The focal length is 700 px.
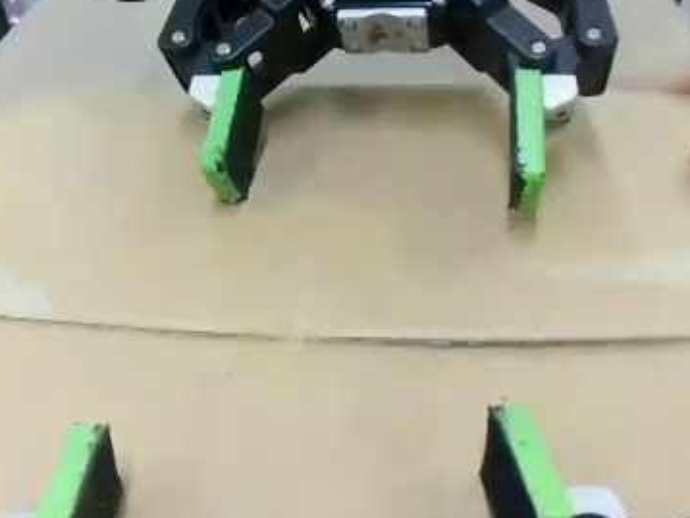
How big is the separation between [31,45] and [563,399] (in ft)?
1.695

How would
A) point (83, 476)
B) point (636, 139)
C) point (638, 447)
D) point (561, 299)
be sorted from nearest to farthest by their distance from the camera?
point (83, 476)
point (638, 447)
point (561, 299)
point (636, 139)

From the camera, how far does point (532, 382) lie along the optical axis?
173 millimetres

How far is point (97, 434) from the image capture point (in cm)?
12.7

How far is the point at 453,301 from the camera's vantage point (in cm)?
19.2

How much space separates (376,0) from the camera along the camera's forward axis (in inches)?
8.86

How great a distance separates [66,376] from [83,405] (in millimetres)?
11

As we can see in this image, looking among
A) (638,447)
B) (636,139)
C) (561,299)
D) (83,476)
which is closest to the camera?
(83,476)

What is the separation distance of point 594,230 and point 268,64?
120mm

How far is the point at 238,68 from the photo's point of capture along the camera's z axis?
21.9 centimetres

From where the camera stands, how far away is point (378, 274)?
201 millimetres

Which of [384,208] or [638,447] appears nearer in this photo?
[638,447]

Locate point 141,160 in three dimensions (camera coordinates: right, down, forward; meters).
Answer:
(-0.072, -0.035, 0.240)

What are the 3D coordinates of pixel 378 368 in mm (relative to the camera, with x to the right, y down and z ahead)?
(9, 28, 178)

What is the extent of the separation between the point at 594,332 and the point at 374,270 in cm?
6.5

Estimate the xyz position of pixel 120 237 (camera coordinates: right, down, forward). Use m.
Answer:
(-0.071, -0.007, 0.214)

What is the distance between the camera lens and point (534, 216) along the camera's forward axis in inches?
8.43

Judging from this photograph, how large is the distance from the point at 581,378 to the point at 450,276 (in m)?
0.048

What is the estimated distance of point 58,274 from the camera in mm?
203

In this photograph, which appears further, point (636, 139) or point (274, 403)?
point (636, 139)

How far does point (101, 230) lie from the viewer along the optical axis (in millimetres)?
217

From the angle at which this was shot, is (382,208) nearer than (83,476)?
No

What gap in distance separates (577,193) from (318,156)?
8.8cm
